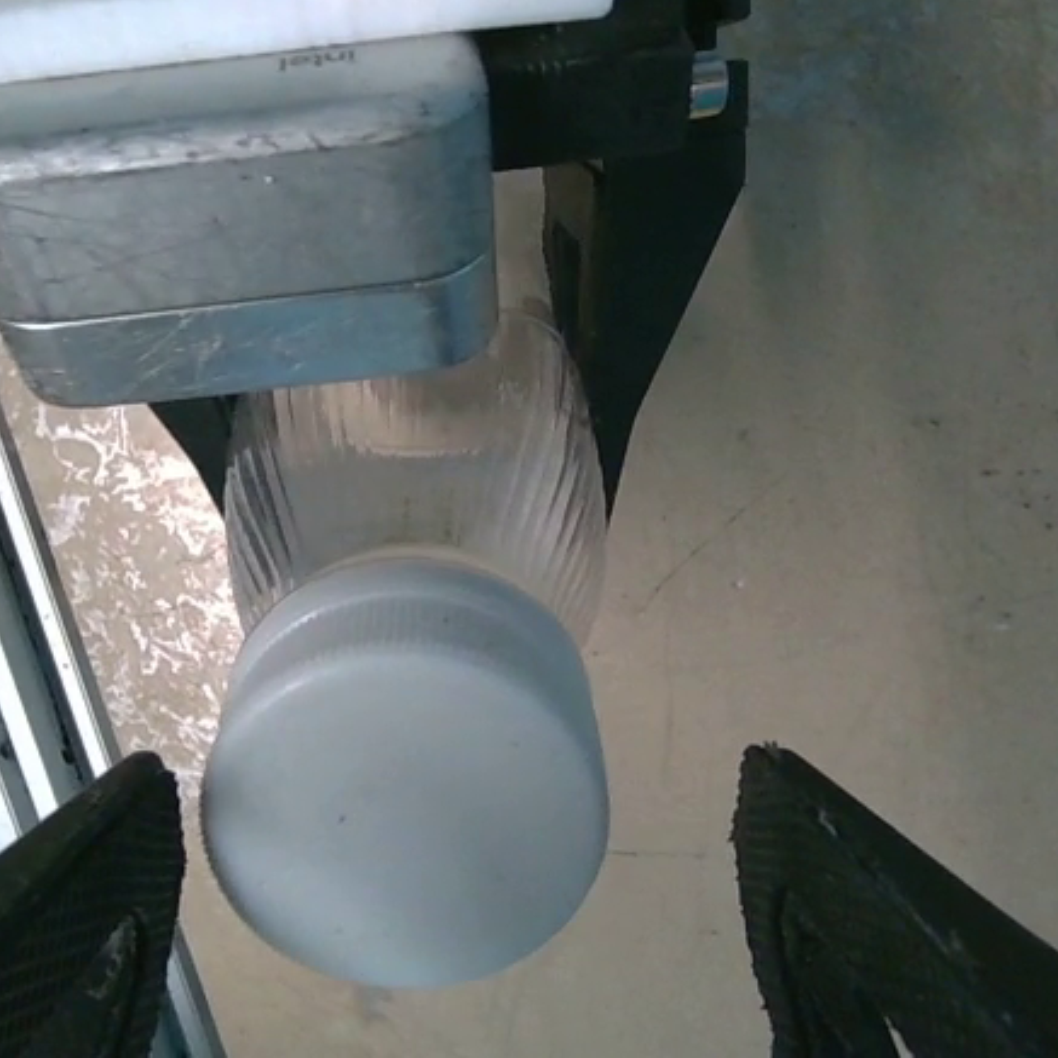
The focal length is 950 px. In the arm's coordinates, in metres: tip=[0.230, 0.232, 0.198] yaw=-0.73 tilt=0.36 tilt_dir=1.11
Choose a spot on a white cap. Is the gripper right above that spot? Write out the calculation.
White cap: pixel (405, 809)
Where the gripper would land: (455, 794)
Gap right in the image ≈ -0.004 m
Gap up in the image ≈ 0.003 m
Image right, in the arm's axes = (cos(yaw), sin(yaw)) = (cos(-0.73), sin(-0.73)) = (0.745, -0.667)
Image up, in the arm's axes = (-sin(yaw), cos(yaw)) = (0.667, 0.745)
Move = gap right * image right + gap up * image up = -0.004 * (0.745, -0.667) + 0.003 * (0.667, 0.745) = (-0.001, 0.005) m
Goal = tip + move = (0.230, 0.232) + (-0.001, 0.005) = (0.229, 0.237) m
Distance to move = sqrt((-0.001)^2 + 0.005^2) = 0.005 m
Lined up (within 0.02 m)? 0.005 < 0.02, so yes
